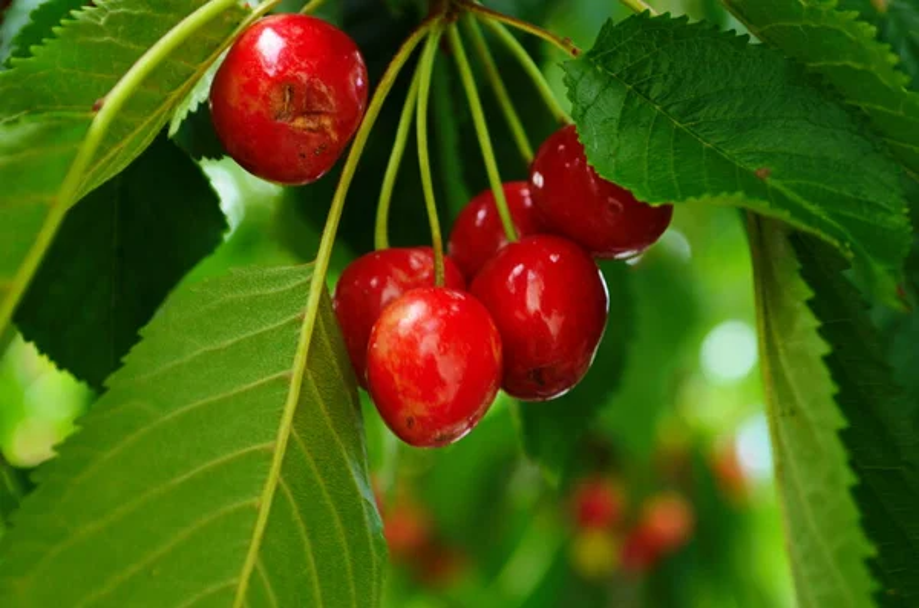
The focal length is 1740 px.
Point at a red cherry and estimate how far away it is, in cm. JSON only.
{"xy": [290, 97], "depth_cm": 22.0}
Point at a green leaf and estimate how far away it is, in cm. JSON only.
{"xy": [734, 137], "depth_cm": 21.2}
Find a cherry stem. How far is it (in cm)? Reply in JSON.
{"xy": [425, 153], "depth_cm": 24.1}
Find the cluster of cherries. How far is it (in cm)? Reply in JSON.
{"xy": [486, 271], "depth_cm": 23.7}
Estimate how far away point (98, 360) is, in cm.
26.7
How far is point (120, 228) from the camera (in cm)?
26.9
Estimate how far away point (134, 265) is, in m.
0.269
